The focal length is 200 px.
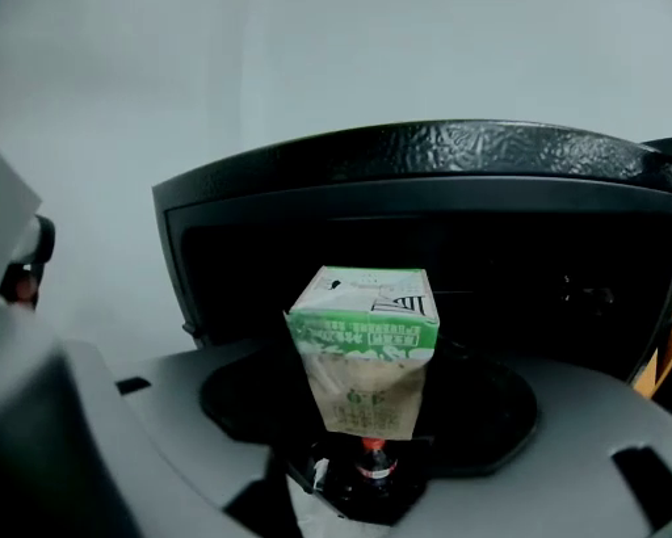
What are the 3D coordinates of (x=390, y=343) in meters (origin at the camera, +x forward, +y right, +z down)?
(0.067, 0.018, 0.026)

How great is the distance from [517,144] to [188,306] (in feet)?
0.726

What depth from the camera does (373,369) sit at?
0.237 feet

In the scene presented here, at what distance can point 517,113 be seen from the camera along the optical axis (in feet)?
0.709

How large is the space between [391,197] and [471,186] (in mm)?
31

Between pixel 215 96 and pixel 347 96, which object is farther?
pixel 215 96

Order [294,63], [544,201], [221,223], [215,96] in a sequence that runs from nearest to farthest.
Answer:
[544,201] < [221,223] < [294,63] < [215,96]

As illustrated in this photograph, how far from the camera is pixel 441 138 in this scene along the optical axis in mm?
55

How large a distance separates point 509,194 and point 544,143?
0.027 metres

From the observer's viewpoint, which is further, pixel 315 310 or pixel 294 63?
pixel 294 63

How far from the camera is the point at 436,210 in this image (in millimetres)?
65

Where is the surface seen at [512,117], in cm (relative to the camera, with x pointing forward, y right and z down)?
(22.5, 34.5, -29.4)

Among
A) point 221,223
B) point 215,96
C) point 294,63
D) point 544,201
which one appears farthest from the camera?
point 215,96

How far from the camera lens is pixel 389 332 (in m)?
0.066

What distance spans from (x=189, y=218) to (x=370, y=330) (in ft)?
0.413

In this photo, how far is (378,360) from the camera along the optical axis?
0.070 metres

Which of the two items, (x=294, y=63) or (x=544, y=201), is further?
(x=294, y=63)

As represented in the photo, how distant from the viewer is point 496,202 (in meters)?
0.055

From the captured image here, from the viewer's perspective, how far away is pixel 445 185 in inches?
2.36

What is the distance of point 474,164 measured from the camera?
5.4 cm

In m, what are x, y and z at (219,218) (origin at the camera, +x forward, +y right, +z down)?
(0.104, -0.066, -0.026)

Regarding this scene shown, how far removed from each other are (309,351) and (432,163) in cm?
8.5

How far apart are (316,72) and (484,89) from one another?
369 millimetres
